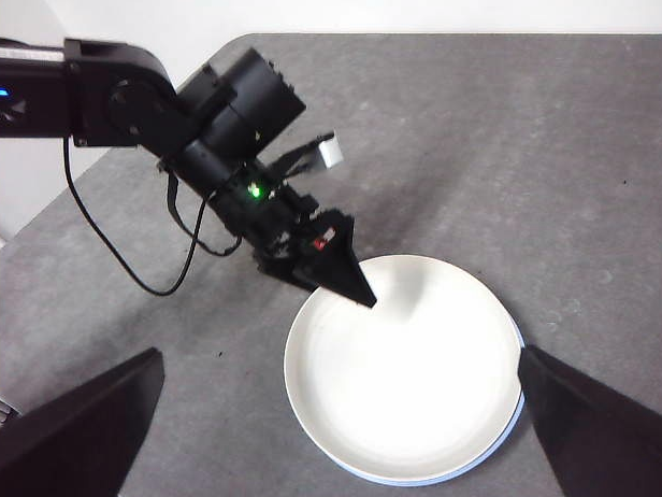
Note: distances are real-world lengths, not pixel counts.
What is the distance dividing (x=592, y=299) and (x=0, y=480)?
0.451m

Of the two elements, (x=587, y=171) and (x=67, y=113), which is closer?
(x=67, y=113)

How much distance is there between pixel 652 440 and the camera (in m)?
0.077

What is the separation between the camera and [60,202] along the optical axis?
0.789 meters

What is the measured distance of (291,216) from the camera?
0.363 metres

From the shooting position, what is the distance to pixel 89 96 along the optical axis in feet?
0.982

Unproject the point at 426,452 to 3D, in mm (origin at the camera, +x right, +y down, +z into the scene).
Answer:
(75, 161, 384)

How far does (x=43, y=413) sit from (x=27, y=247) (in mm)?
759

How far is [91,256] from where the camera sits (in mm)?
677

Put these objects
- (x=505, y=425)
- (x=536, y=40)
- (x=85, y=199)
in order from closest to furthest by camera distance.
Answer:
(x=505, y=425) → (x=536, y=40) → (x=85, y=199)

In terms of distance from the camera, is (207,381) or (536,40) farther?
(536,40)

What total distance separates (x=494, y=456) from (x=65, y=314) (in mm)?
525

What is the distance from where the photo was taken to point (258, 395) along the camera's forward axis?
46.6 centimetres

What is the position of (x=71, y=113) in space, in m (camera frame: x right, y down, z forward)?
(-0.160, -0.083, 0.303)

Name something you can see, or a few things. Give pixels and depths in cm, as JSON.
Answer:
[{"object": "desk", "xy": [526, 151], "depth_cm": 56.2}, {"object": "white plate", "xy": [406, 365], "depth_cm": 43.5}]

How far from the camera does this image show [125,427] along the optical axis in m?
0.106

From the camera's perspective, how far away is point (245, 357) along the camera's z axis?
1.626 ft

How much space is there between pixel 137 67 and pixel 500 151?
1.385 ft
